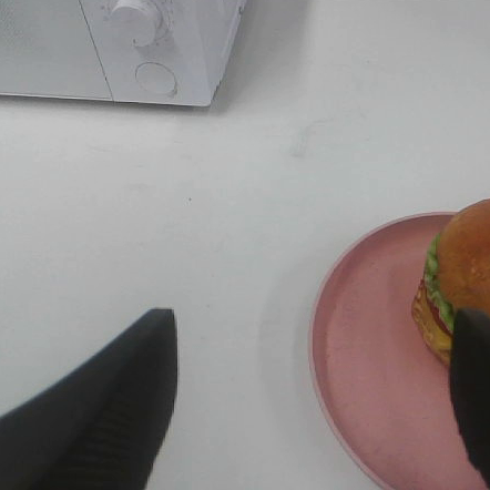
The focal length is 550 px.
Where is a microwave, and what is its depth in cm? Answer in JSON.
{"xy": [95, 29], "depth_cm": 46.2}
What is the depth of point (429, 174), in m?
0.480
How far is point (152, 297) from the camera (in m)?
0.395
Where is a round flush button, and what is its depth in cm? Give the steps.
Location: (154, 77)
Edges: (135, 73), (176, 83)
Apparent size = sqrt((176 - 135)^2 + (83 - 73)^2) = 42 px
Physical size ≈ 3.6 cm
Distance from the camera = focal length * physical size / apparent size = 550 * 3.6 / 42 = 47.1 cm
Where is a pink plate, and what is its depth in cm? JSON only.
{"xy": [380, 384], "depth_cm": 34.7}
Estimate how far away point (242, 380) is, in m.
0.354
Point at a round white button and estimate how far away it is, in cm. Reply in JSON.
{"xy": [136, 19], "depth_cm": 43.4}
